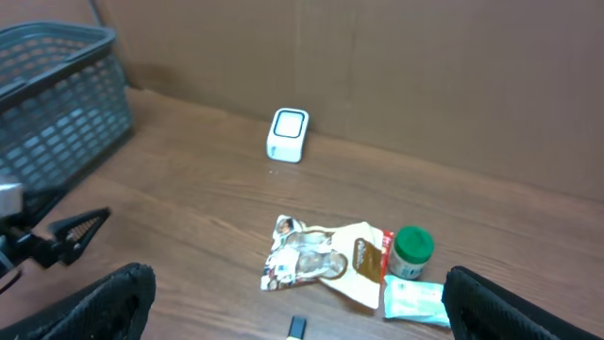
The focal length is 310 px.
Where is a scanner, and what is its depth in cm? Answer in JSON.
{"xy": [288, 134], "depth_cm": 77.0}
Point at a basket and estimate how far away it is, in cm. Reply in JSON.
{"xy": [57, 94], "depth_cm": 62.1}
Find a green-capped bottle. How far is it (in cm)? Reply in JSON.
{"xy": [412, 249], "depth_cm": 50.8}
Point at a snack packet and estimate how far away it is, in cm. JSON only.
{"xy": [326, 263], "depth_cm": 54.3}
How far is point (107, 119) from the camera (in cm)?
75.7
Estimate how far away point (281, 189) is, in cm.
72.7
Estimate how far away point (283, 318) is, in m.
0.51
